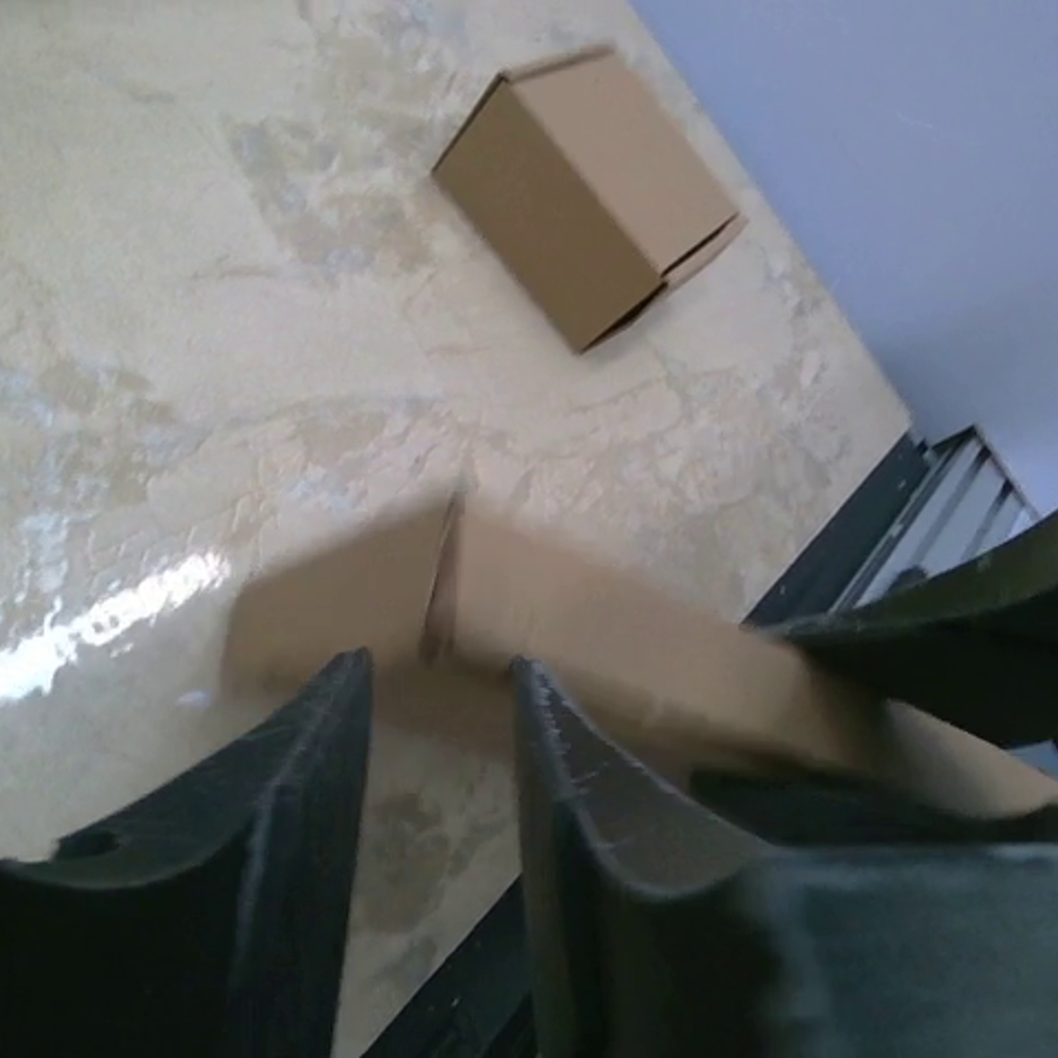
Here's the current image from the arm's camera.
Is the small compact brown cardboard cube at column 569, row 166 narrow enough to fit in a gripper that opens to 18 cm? yes
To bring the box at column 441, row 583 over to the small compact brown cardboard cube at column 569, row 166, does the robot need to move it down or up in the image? up
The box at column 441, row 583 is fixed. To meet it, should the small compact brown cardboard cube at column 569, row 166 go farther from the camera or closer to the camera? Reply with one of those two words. closer
